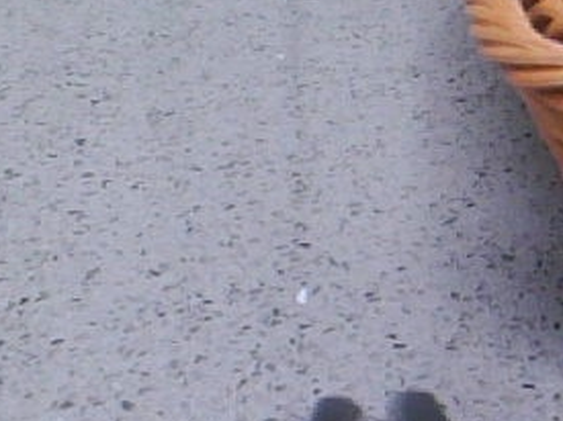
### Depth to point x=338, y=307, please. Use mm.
209 mm

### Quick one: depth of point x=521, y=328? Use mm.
200 mm

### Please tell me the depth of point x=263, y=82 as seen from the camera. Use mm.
299 mm

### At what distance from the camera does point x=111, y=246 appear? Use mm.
233 mm

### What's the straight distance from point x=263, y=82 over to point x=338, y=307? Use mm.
109 mm

